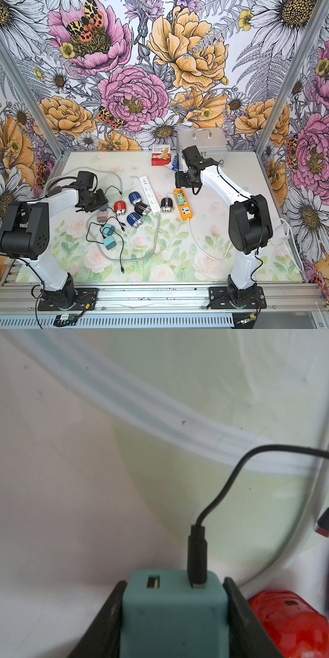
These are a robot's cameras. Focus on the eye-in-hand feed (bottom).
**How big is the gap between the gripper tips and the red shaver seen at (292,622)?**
6.8 centimeters

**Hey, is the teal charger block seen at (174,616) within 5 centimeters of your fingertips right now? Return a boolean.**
true

